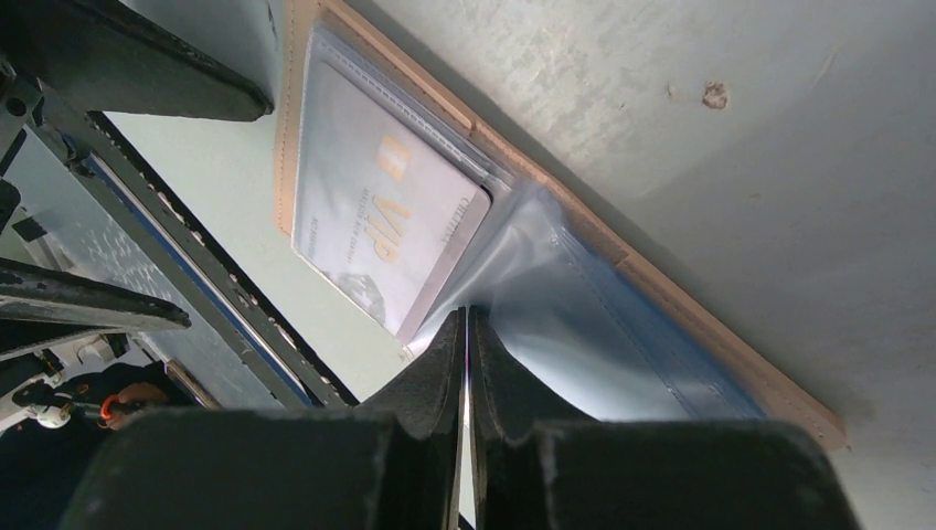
[request] Test item: indicate whether the pale grey credit card is located left or right of the gripper.
[reply] Left.
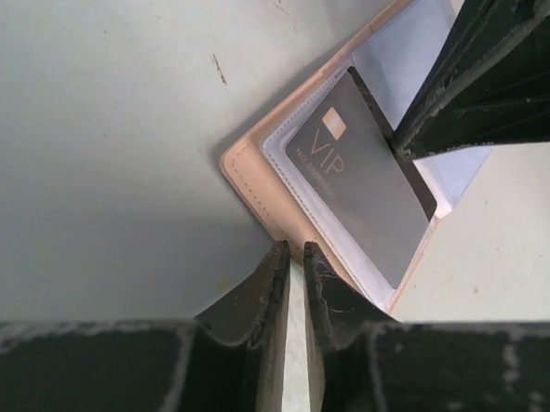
[request] Test item: indicate whether the black card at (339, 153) is located left or right of the gripper.
[reply] Right.
